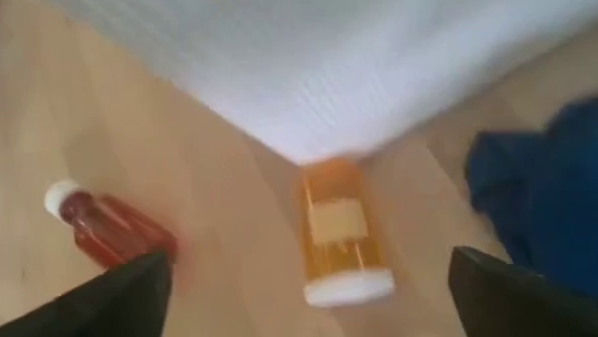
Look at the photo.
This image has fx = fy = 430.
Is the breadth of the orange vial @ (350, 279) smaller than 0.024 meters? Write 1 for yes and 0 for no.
0
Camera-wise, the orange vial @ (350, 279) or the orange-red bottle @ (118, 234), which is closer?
The orange vial.
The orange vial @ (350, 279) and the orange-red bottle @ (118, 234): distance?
15.3 centimeters.
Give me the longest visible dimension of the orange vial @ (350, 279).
7.7 centimeters.
